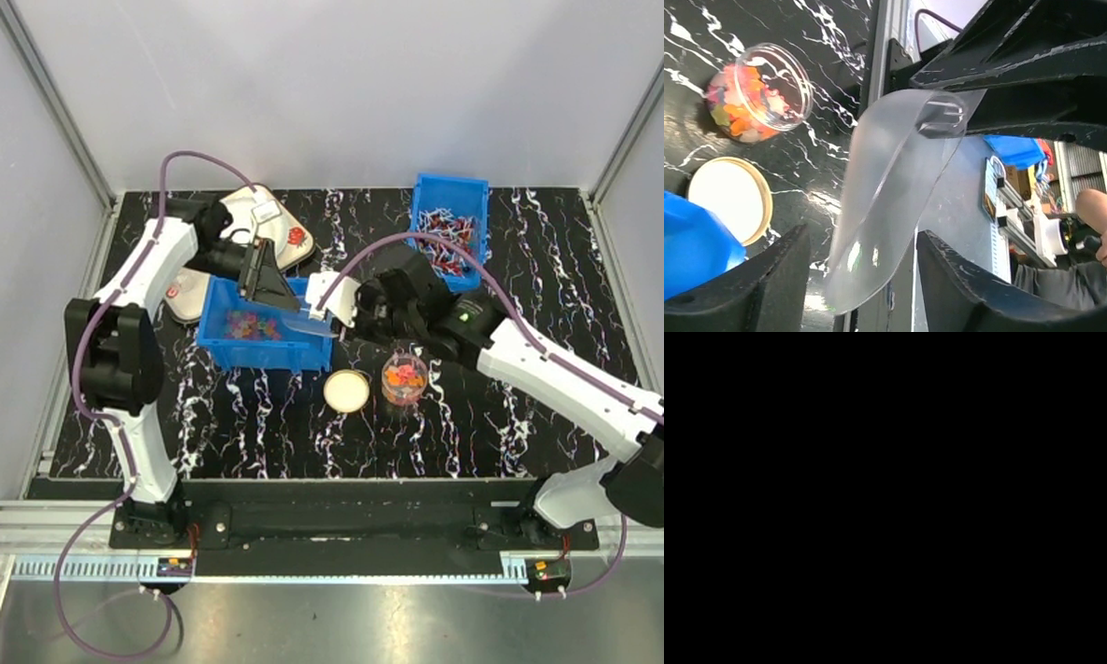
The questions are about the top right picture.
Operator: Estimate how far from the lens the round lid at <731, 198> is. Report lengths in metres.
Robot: 0.339 m
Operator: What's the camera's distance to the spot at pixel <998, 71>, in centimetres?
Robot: 18.0 cm
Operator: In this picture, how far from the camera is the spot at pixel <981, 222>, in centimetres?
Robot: 84.5 cm
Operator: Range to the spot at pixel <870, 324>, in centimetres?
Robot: 45.5 cm
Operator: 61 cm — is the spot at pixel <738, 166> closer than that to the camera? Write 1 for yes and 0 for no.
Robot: 1
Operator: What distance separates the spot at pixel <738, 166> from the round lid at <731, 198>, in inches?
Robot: 1.3 in
